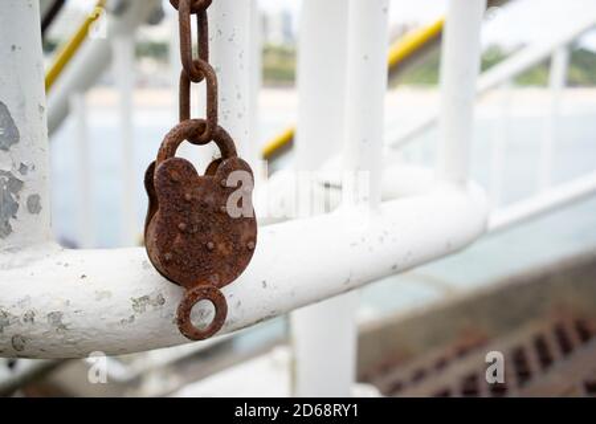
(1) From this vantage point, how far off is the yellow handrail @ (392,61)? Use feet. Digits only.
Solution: 5.6
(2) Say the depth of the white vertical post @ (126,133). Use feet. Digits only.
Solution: 6.2
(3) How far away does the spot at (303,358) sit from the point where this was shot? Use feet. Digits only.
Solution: 4.8
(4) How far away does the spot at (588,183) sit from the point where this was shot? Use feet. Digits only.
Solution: 6.3
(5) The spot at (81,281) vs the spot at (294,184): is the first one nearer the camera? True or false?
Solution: True
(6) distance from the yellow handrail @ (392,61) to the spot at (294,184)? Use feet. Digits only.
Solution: 1.7
